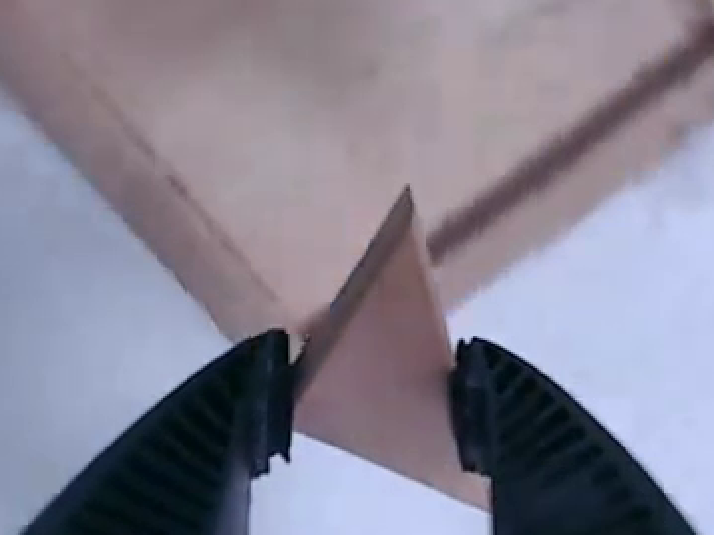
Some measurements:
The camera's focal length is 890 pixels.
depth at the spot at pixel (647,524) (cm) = 9.2
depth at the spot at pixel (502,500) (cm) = 9.6
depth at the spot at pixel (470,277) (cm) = 18.1
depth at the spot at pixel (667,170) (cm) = 17.4
